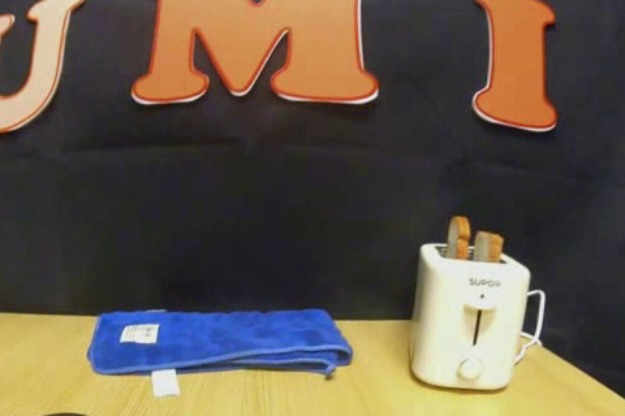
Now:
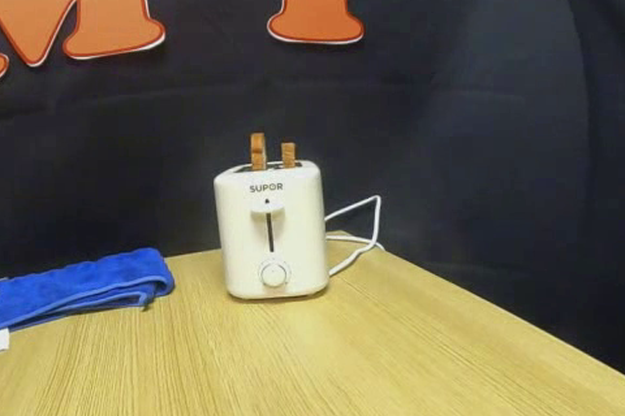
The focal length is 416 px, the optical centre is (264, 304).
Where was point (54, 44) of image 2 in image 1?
[260, 76]
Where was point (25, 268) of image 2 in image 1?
[185, 303]
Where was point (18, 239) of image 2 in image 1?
[186, 273]
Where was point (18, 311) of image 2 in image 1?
[190, 354]
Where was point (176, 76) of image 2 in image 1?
[378, 136]
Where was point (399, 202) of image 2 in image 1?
[559, 299]
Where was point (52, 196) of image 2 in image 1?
[234, 237]
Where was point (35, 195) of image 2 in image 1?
[216, 232]
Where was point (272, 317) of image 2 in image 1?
[462, 409]
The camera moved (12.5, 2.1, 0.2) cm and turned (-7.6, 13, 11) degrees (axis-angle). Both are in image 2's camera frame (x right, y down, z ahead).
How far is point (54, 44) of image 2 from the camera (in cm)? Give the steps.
Match in image 1: (260, 76)
Lens distortion: too large to triangulate
Depth ≈ 45.7 cm
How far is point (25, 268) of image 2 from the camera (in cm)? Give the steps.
Match in image 1: (185, 303)
Lens distortion: too large to triangulate
Depth ≈ 62.6 cm
